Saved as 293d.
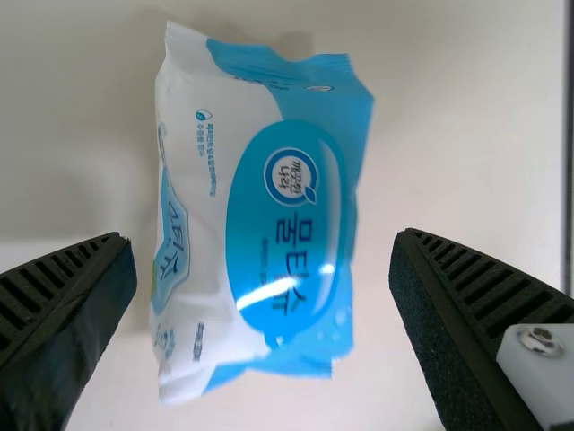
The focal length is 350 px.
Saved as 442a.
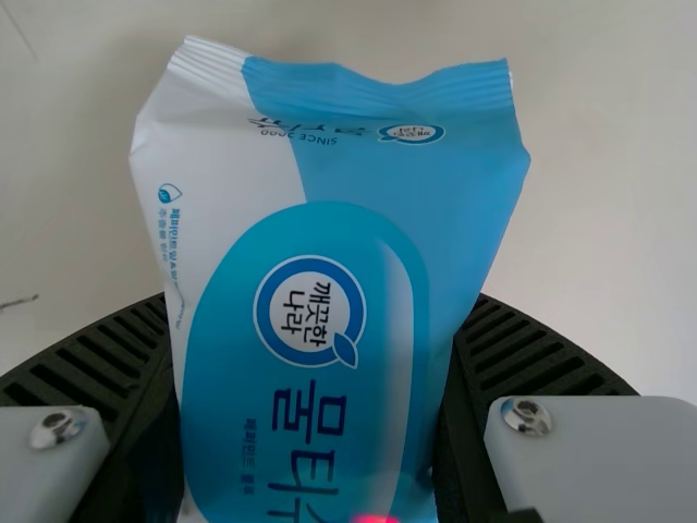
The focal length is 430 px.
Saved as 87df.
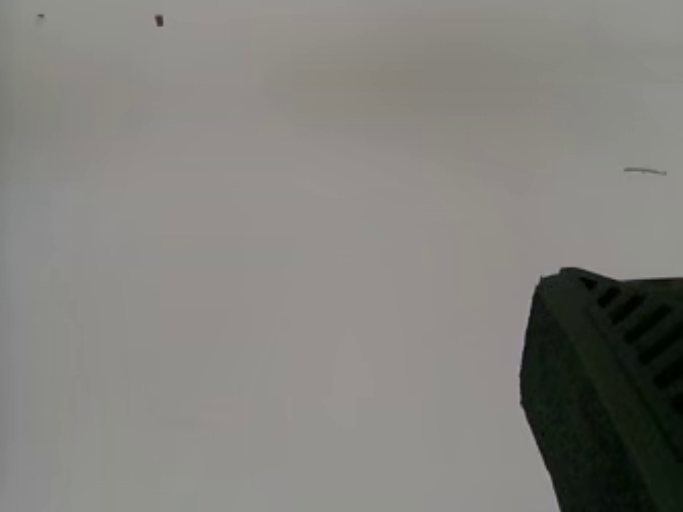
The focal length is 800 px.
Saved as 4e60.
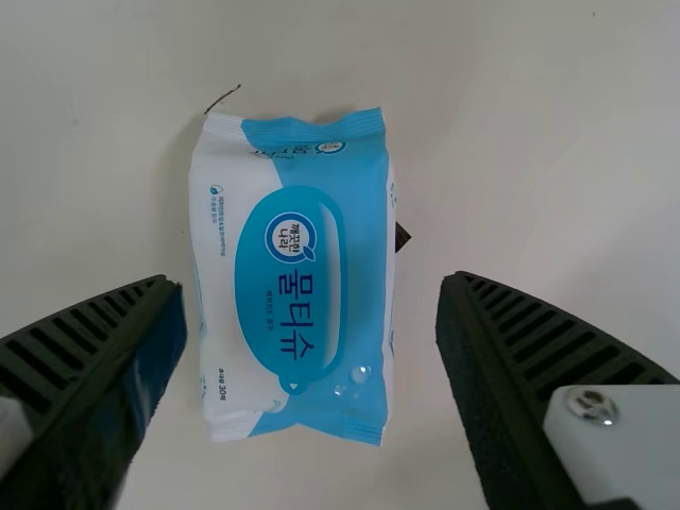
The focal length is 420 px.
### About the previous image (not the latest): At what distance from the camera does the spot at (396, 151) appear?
Approximately 39.5 centimeters.

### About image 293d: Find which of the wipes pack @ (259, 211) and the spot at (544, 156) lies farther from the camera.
the spot at (544, 156)

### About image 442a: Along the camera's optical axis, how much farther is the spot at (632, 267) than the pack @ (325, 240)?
Looks like 11.1 centimeters.

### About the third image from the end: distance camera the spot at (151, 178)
The spot at (151, 178) sits about 8.0 centimeters away.

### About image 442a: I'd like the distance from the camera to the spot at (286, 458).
About 8.3 centimeters from the camera.

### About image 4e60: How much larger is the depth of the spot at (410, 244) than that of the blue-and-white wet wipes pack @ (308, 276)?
Looks like 5.1 centimeters.

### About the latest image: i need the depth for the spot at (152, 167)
Depth: 20.4 centimeters.

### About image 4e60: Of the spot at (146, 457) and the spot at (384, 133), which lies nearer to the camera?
The closer one is the spot at (384, 133).

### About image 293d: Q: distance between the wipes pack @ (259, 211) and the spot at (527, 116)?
Roughly 21.5 centimeters in a straight line.

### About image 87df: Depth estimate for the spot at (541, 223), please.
Approximately 39.9 centimeters.

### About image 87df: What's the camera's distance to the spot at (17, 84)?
About 37.4 centimeters from the camera.

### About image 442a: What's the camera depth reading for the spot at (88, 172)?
Somewhere near 14.2 centimeters.

